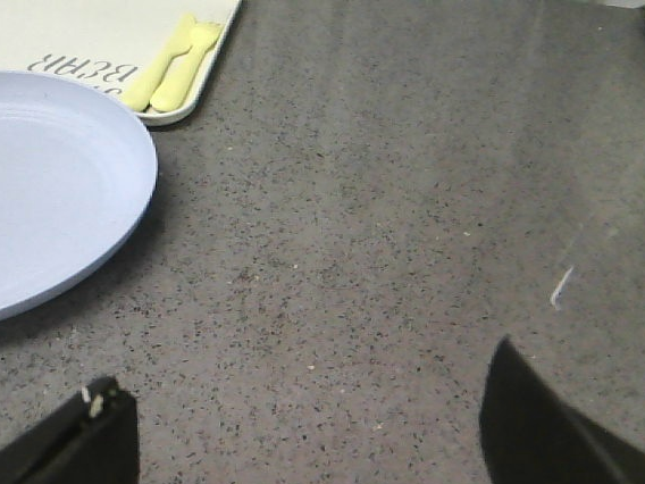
Along the gripper's pointing direction, how far is the fingertip plane from the plate at (x=45, y=161) in millimetres? Format: JSON

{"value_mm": 282}

The plate at (x=45, y=161) sideways from the fingers: how far in millimetres? Format: JSON Positive means left.

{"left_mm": 173}

